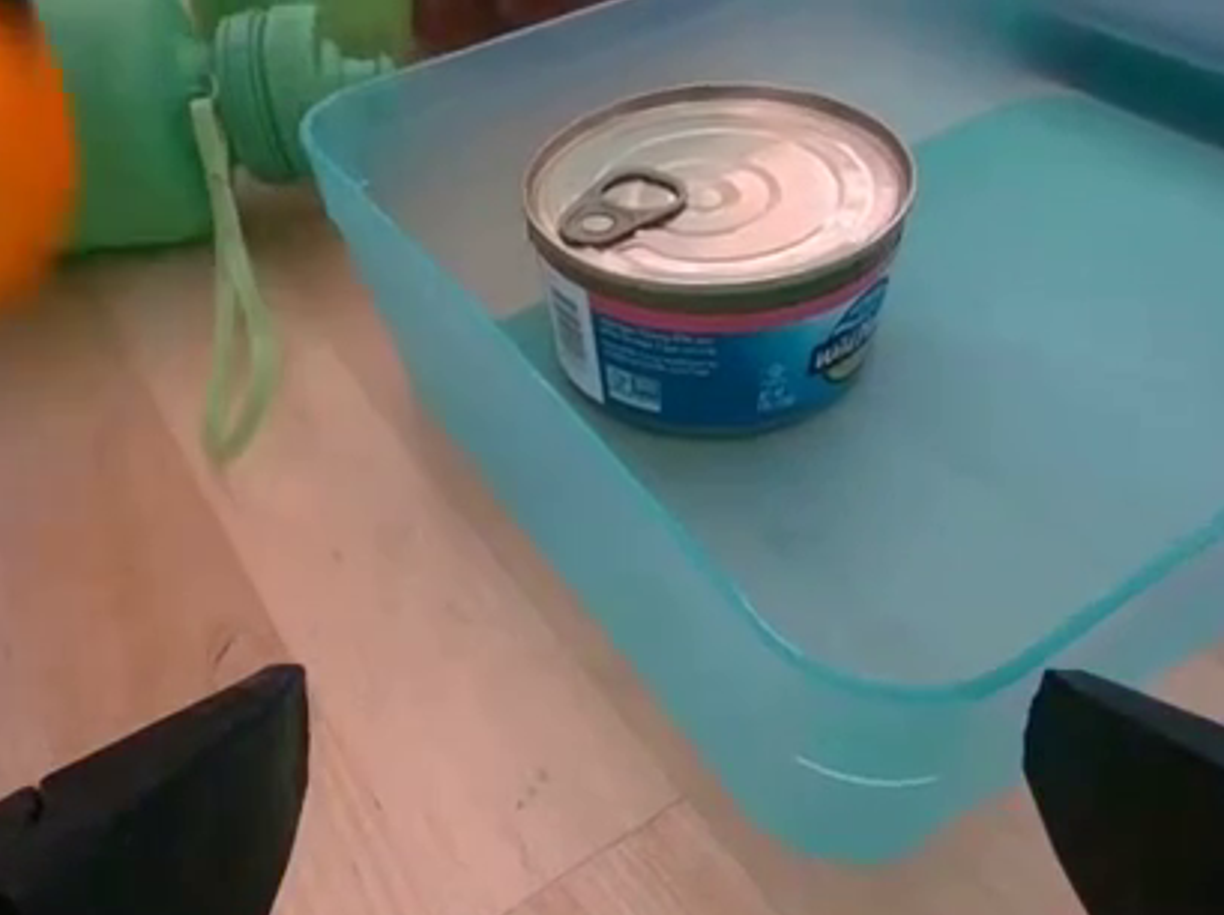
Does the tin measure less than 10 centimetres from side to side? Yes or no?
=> yes
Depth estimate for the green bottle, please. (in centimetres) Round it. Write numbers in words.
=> twenty-six centimetres
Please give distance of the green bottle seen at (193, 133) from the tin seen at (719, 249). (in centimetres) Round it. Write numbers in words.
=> sixteen centimetres
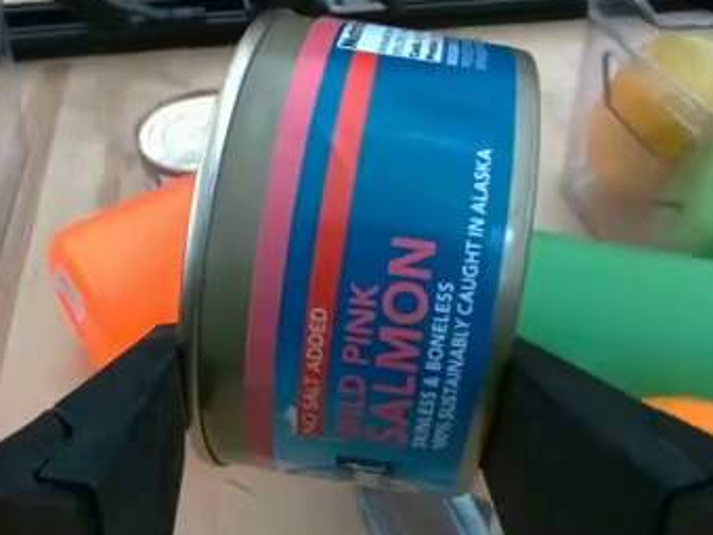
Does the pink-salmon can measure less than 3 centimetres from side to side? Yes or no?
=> no
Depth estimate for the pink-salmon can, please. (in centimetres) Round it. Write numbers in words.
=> nine centimetres
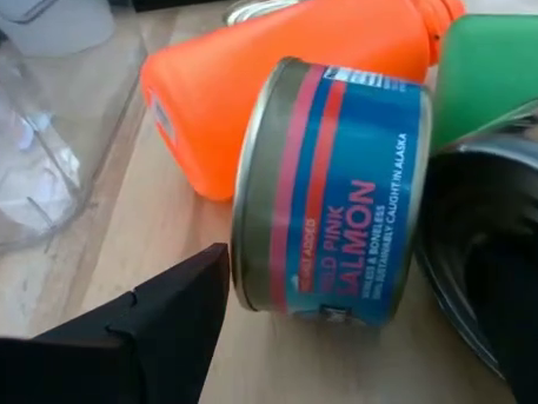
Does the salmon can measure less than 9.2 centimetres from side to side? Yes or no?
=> yes
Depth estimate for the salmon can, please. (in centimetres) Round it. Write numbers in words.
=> nine centimetres
